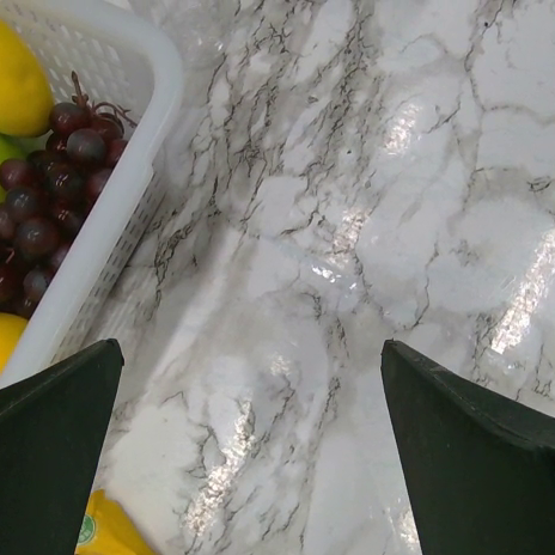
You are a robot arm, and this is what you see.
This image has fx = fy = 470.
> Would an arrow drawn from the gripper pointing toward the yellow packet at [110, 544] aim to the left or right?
Left.
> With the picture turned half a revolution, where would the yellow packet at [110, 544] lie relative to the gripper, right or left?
Right.
